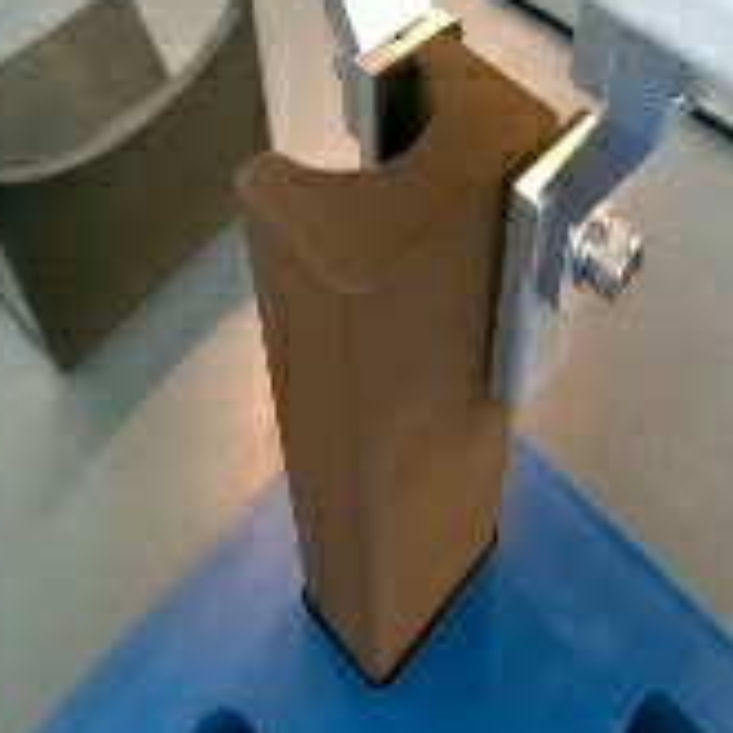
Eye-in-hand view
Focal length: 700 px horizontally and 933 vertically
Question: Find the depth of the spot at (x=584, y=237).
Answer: 12 centimetres.

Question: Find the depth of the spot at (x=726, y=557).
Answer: 24 centimetres.

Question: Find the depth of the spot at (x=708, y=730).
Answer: 17 centimetres.

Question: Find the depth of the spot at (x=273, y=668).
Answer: 18 centimetres.

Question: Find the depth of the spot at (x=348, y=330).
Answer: 11 centimetres.

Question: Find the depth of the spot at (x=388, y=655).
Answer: 18 centimetres.

